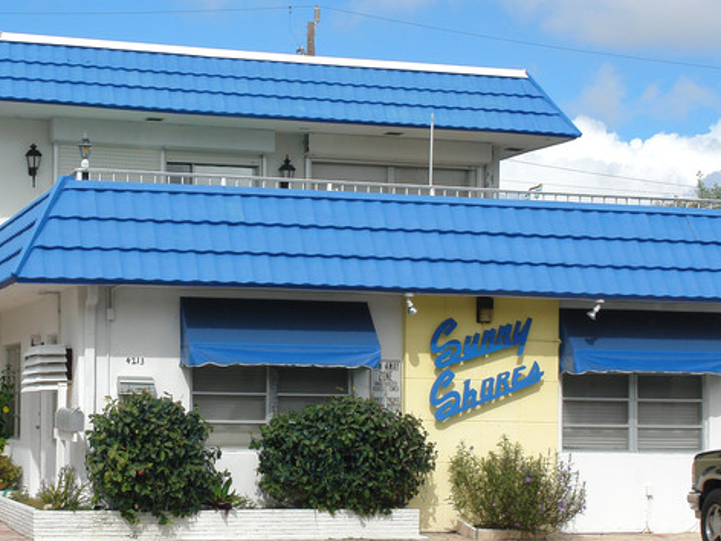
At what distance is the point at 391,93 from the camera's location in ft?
78.2

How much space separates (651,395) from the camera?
766 inches

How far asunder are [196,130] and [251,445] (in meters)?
7.55

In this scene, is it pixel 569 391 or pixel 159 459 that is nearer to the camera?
pixel 159 459

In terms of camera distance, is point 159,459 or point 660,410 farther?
point 660,410

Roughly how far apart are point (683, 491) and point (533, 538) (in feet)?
8.62

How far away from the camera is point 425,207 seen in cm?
1836

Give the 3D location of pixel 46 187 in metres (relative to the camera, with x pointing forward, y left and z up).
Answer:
(22.94, 5.19, 1.37)

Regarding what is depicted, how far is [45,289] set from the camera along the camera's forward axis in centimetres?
1826

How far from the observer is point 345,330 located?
1772cm

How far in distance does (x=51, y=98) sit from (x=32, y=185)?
2.03 meters

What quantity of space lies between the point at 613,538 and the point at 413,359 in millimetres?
3408

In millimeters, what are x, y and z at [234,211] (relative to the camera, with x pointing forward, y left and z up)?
(17417, 1568, 731)

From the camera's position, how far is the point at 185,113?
72.9 ft

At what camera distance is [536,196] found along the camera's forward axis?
63.5 ft

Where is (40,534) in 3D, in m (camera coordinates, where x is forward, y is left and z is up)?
(15.84, 3.62, -2.98)

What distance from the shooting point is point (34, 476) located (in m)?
19.5

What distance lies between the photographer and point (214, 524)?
16.5 m

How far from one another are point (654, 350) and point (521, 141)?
6.97 m

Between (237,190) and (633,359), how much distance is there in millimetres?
5620

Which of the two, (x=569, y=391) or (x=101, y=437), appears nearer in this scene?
(x=101, y=437)
